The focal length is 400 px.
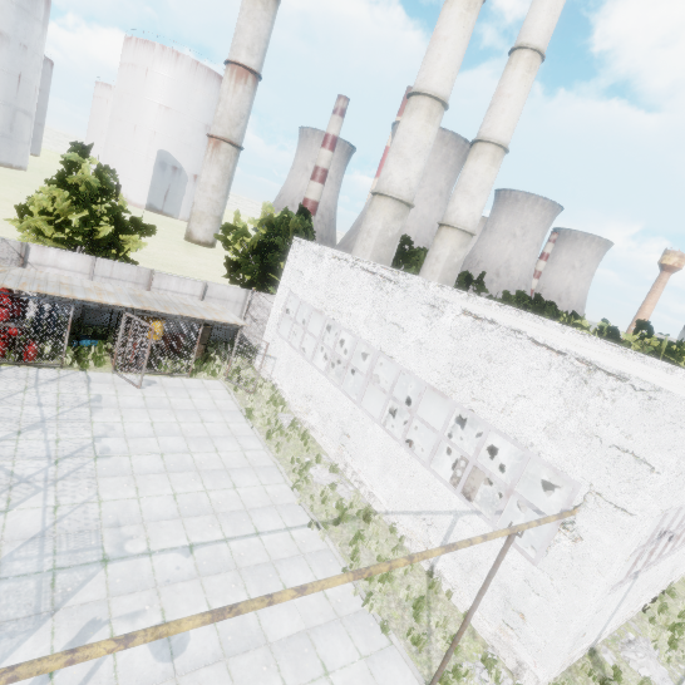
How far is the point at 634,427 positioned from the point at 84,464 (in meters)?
14.5

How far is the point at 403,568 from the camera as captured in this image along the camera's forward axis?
12358 millimetres

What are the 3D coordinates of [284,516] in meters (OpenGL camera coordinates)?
(-1.89, -5.54, -12.87)

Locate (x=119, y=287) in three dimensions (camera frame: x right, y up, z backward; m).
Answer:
(-11.04, 2.71, -19.34)

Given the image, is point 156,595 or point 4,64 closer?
point 156,595

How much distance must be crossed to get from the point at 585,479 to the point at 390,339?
7530 millimetres

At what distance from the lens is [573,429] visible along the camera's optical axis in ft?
33.1

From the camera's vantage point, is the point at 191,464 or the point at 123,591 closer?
the point at 123,591

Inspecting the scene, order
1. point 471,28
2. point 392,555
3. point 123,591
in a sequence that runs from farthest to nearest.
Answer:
1. point 471,28
2. point 392,555
3. point 123,591

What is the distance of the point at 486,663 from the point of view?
409 inches

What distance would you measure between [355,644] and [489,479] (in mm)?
5605

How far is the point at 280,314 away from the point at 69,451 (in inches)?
480

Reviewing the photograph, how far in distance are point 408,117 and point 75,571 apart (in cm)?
2681

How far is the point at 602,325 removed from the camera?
220ft

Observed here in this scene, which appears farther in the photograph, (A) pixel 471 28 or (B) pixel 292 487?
(A) pixel 471 28

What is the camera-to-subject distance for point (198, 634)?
336 inches

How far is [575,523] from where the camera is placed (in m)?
9.83

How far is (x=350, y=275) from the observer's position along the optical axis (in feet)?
57.9

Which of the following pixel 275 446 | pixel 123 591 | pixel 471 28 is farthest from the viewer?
pixel 471 28

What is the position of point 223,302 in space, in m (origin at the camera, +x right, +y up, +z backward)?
(-7.53, 2.52, -25.02)

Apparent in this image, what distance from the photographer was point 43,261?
19050mm

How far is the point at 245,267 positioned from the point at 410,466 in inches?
736

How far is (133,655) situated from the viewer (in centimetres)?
774
